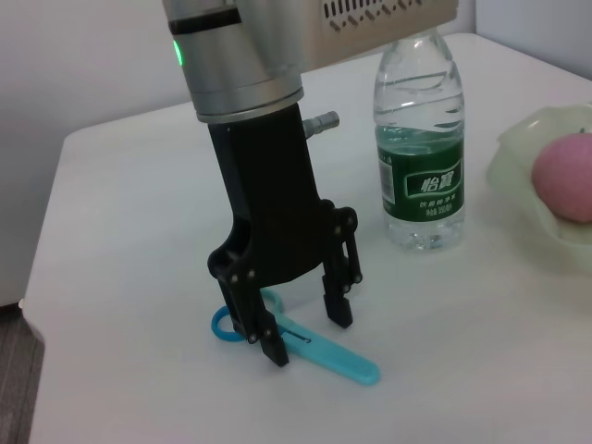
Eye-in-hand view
Estimate, in the real 3D scene, the distance from the point at (172, 364) to the point at (141, 201). I need it in centimeters.
Close to 24.0 cm.

Estimate, in the real 3D scene, the distance from the point at (336, 176) to the point at (33, 313). I need it in centimeters.
Close to 28.2 cm.

Estimate, in the real 3D scene, the distance from the point at (71, 339) to the point at (254, 50). I need it in centimeters.
Close to 25.7 cm.

The point at (254, 50) — depth? I need it in centimeters.
24.9 cm or so.

Depth estimate for the point at (71, 339), please. I need it in centimeters.
Roughly 39.5 cm from the viewpoint.

